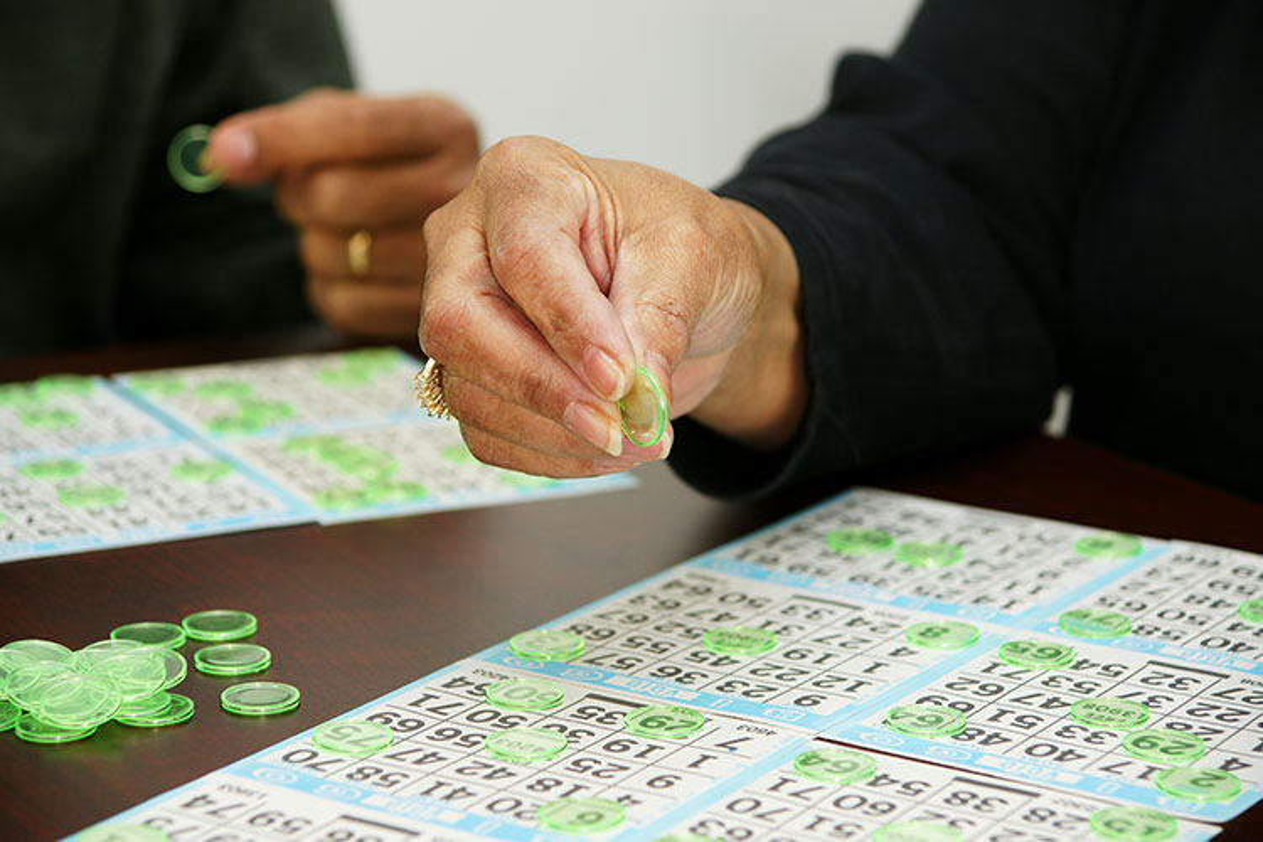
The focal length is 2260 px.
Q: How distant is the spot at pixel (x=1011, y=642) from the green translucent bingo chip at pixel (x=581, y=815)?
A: around 5.8 inches
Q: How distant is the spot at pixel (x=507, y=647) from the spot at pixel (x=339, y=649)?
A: around 1.7 inches
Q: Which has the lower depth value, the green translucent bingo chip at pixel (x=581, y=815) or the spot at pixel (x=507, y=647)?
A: the green translucent bingo chip at pixel (x=581, y=815)
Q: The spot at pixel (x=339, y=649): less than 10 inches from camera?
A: no
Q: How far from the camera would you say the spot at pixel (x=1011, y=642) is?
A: around 23.4 inches
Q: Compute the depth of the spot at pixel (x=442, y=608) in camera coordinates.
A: around 24.4 inches
